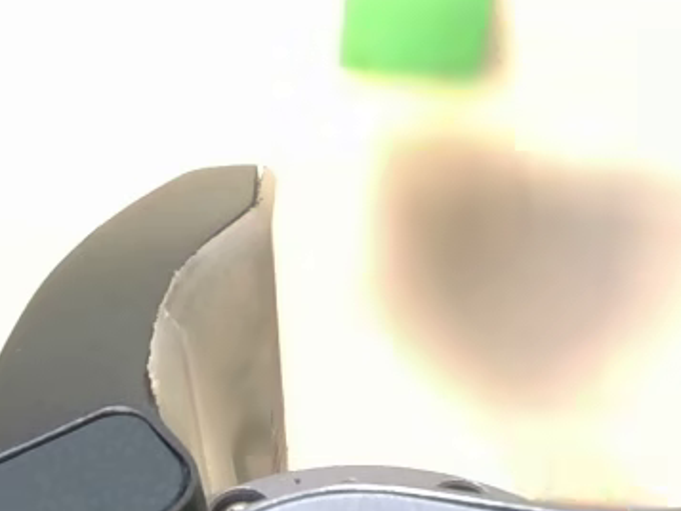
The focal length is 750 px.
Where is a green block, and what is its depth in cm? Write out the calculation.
Location: (416, 18)
Opposite edges: (345, 8), (490, 15)
Apparent span = sqrt((490 - 345)**2 + (15 - 8)**2) = 145 px
Physical span ~ 4.2 cm
Depth = focal length * physical span / apparent span = 750 * 4.2 / 145 = 21.7 cm
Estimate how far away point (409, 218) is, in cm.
24.8
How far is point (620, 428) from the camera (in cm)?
26.1
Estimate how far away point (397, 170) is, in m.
0.243
